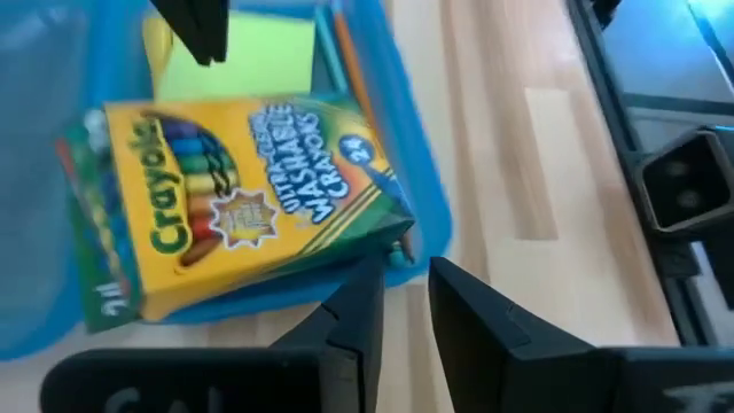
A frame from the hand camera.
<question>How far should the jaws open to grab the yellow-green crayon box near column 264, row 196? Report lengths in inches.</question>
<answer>3.6 inches</answer>
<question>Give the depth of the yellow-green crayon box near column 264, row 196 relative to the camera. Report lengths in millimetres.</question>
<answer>125 millimetres</answer>
